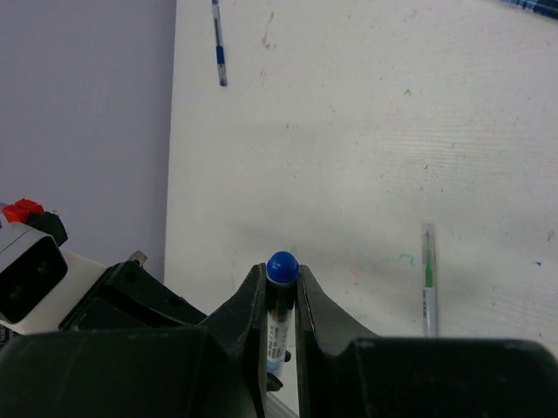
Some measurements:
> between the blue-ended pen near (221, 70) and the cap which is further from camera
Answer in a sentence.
I think the blue-ended pen.
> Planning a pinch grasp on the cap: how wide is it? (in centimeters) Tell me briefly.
Looks like 1 centimetre.
